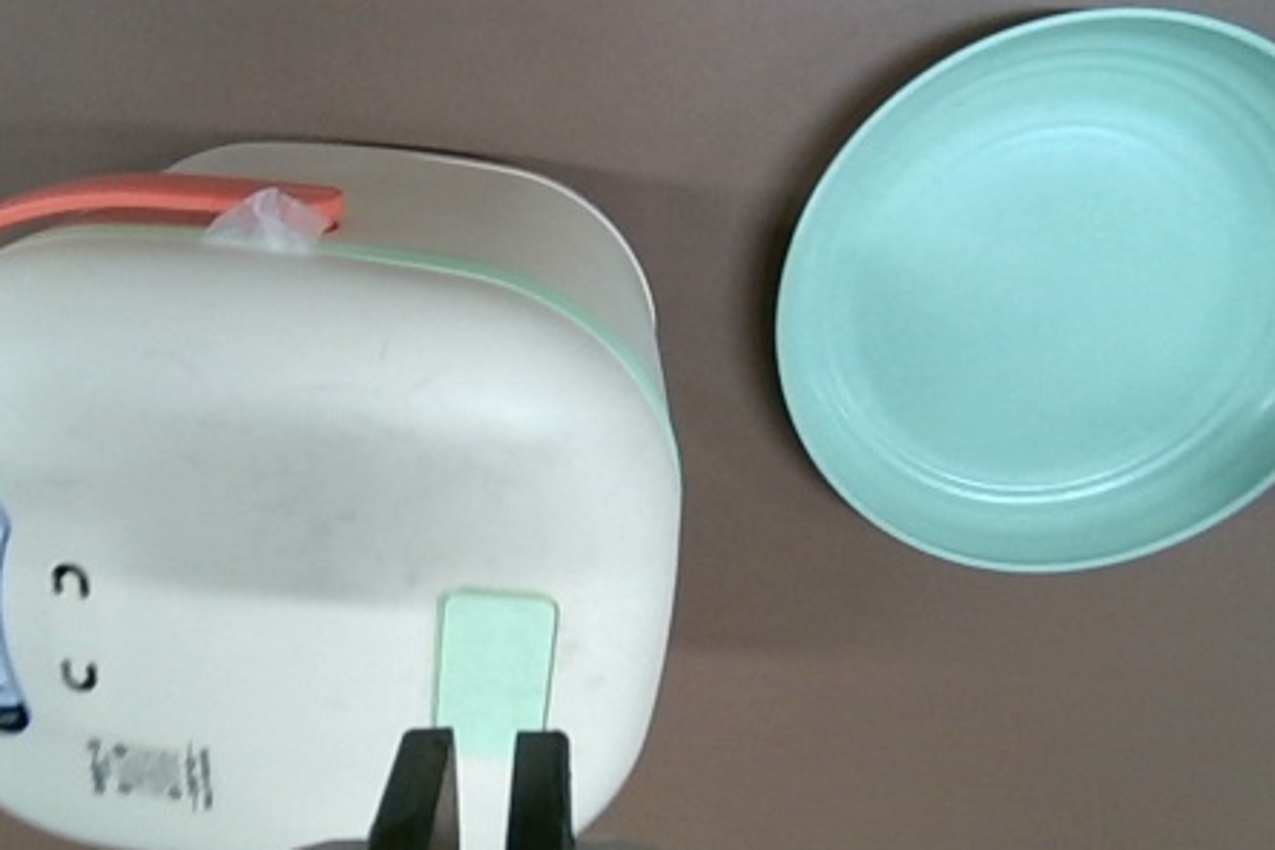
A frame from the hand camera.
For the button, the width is 25 millimetres.
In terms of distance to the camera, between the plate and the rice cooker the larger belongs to the plate.
